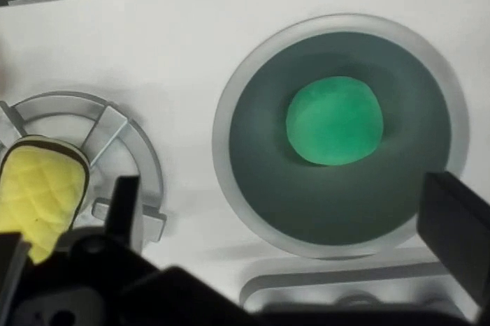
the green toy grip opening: 2.6 inches
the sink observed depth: 14.2 inches
